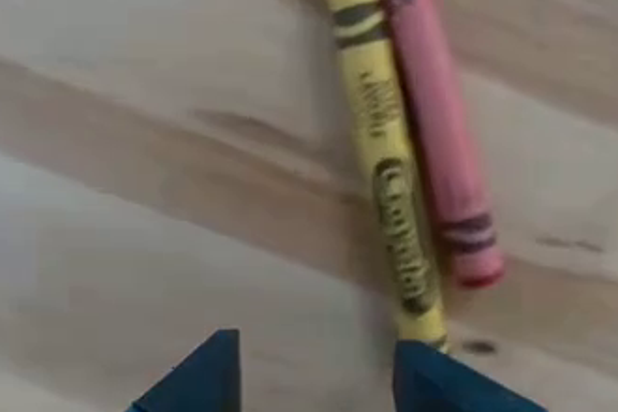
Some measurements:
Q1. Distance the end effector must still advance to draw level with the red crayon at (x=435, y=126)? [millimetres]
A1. 13 millimetres

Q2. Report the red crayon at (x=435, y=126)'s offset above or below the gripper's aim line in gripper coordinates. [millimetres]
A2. Up: 40 millimetres

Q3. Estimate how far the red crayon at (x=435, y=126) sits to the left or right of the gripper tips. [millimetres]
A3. Right: 18 millimetres

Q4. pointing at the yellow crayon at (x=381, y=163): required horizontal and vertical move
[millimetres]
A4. Right: 8 millimetres / up: 33 millimetres

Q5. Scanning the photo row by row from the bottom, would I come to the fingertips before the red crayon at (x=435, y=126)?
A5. Yes

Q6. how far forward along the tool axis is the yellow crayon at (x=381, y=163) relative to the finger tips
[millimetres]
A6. 12 millimetres

